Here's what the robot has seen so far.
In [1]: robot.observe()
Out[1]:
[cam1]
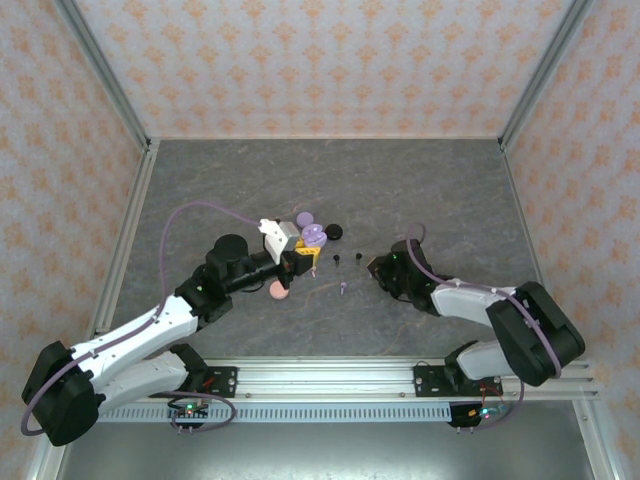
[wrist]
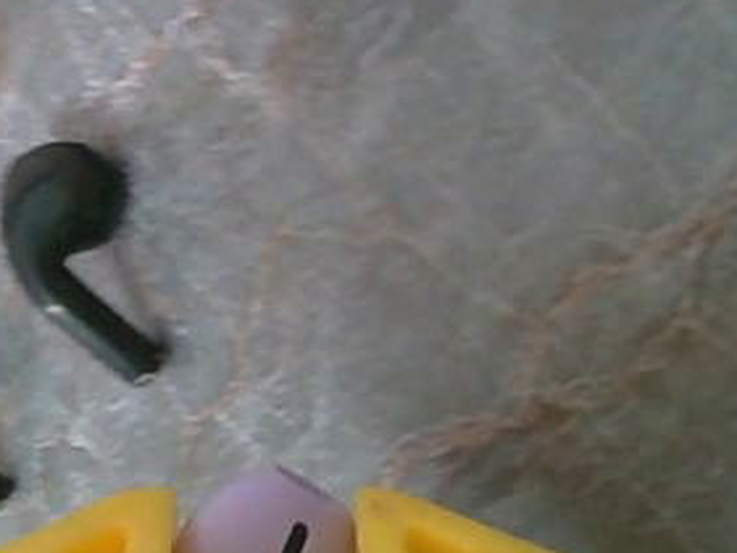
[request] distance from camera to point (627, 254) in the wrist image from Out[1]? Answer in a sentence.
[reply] Seen from the camera, point (627, 254) in the wrist image from Out[1] lies at a depth of 9 centimeters.
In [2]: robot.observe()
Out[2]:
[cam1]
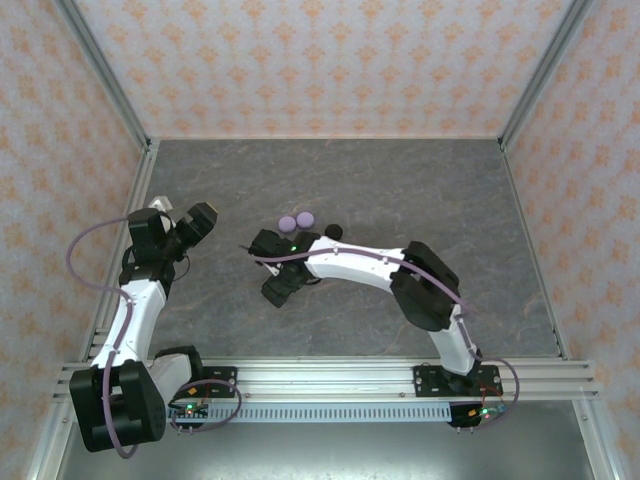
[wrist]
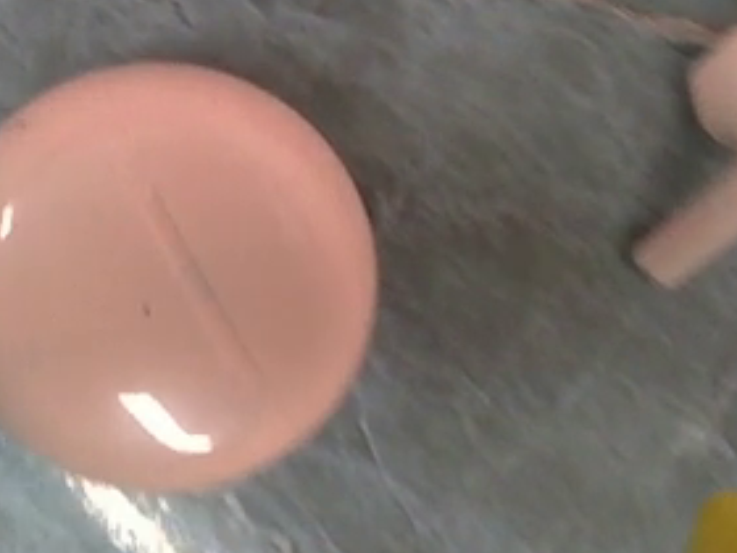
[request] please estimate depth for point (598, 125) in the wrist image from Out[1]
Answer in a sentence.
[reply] Point (598, 125) in the wrist image from Out[1] sits 9 centimeters from the camera.
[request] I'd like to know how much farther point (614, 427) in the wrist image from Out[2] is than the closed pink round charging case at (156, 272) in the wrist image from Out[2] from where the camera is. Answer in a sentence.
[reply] Relative to the closed pink round charging case at (156, 272) in the wrist image from Out[2], point (614, 427) in the wrist image from Out[2] is further back by 3 centimeters.
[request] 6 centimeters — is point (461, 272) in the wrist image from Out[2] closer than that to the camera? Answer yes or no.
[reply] no
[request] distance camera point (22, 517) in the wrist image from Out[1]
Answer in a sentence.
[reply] Looking through the camera, point (22, 517) in the wrist image from Out[1] is about 17 centimeters away.
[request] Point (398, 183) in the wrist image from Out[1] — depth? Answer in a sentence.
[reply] The distance between the lens and point (398, 183) in the wrist image from Out[1] is 10 centimeters.
